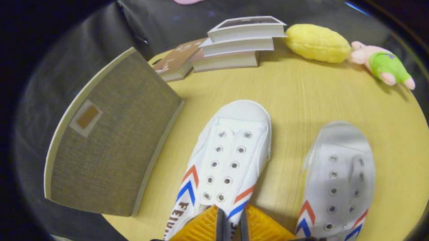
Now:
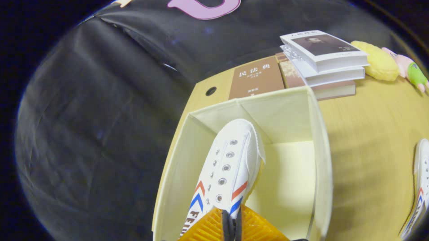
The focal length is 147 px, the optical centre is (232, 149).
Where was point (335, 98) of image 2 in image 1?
[230, 69]
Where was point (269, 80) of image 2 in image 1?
[186, 53]
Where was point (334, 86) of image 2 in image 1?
[229, 56]
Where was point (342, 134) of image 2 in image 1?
[210, 99]
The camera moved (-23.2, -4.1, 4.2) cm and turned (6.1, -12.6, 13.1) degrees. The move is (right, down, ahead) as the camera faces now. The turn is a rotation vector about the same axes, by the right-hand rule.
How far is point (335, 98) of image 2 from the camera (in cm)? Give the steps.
Match in image 1: (230, 69)
Lens distortion: too large to triangulate
Depth by eye ≈ 27.4 cm
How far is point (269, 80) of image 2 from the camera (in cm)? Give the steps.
Match in image 1: (186, 53)
Lens distortion: too large to triangulate
Depth by eye ≈ 36.1 cm
